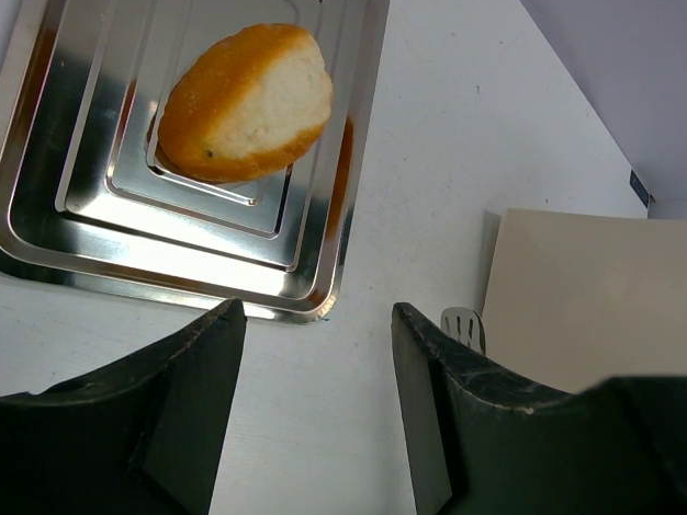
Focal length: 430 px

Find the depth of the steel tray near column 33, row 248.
Approx. 24.8 cm

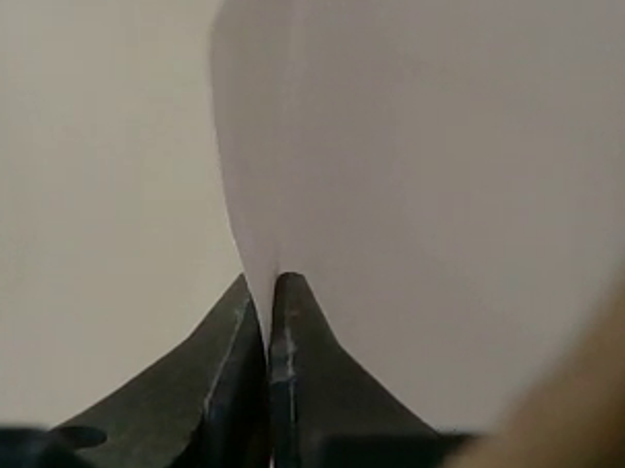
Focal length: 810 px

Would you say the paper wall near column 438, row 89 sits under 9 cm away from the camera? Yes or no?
No

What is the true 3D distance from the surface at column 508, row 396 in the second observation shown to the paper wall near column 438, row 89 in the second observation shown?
Approx. 6.9 cm

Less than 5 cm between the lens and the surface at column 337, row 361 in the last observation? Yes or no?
No

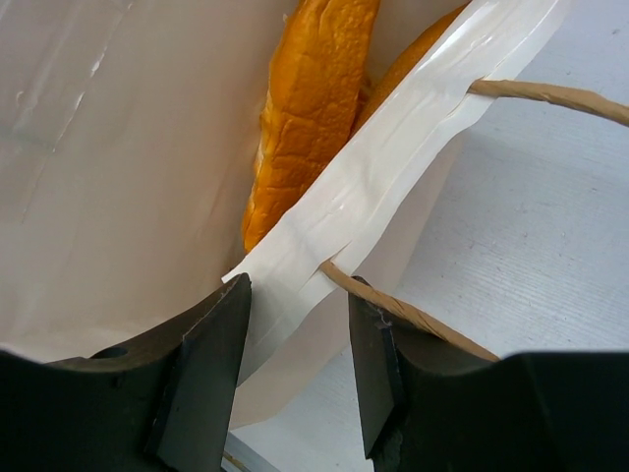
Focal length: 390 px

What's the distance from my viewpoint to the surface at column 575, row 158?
Approx. 34.3 cm

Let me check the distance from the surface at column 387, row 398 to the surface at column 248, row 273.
Approx. 8.8 cm

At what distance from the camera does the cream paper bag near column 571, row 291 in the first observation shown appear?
Approx. 44.8 cm

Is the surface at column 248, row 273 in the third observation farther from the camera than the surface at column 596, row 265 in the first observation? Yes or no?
No

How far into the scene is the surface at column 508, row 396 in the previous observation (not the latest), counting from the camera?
Approx. 17.8 cm

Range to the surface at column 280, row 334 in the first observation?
Approx. 35.2 cm

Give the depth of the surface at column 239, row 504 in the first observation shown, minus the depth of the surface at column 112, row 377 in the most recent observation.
27.7 cm

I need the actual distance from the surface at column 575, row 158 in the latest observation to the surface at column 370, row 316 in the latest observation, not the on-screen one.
Approx. 34.0 cm

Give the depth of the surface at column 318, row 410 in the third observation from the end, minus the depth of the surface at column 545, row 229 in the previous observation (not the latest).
18.1 cm

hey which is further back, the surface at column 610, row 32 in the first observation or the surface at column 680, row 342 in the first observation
The surface at column 610, row 32 in the first observation

